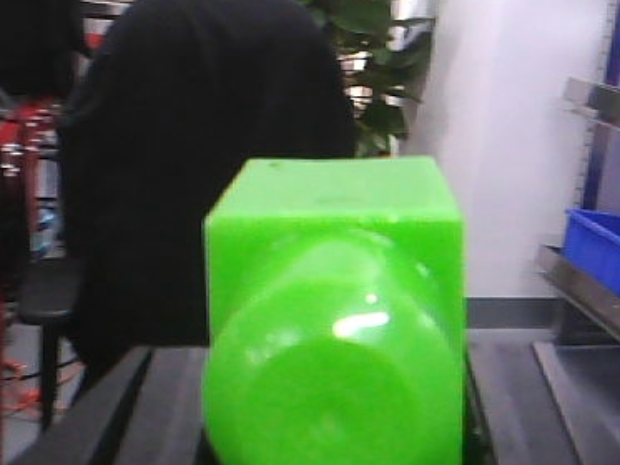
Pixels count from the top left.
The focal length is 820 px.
is pixel (293, 122) behind pixel (451, 311) depth-wise
Return a boolean.
True
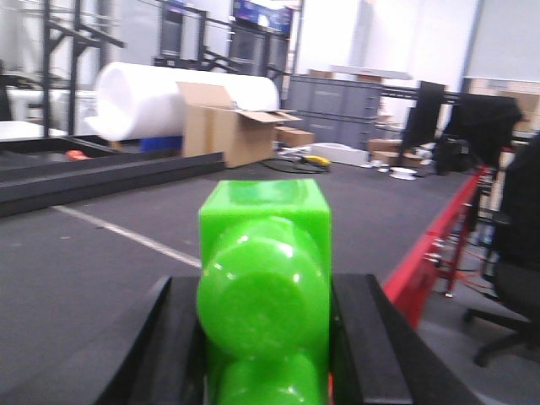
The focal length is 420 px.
is the cardboard box at (229, 130) behind pixel (20, 202) depth-wise
Return a boolean.
True
